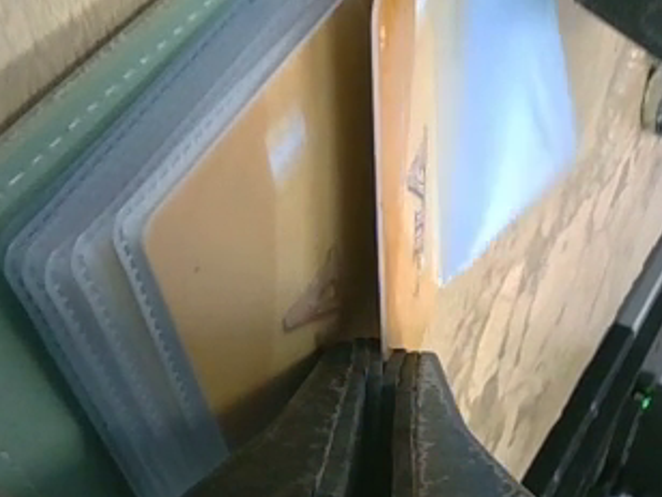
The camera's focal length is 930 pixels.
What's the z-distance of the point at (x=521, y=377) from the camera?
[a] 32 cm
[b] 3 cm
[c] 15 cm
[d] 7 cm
[a] 32 cm
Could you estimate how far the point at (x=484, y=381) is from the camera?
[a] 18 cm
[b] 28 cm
[b] 28 cm
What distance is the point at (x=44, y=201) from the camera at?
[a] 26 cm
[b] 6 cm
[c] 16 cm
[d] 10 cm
[d] 10 cm
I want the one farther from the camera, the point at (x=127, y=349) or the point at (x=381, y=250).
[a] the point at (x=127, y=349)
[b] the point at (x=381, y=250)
[b] the point at (x=381, y=250)
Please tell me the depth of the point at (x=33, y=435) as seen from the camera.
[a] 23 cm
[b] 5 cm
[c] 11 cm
[c] 11 cm
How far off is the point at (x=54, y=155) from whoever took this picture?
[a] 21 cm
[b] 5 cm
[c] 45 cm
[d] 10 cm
[d] 10 cm
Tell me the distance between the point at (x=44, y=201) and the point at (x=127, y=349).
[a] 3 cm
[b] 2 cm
[b] 2 cm
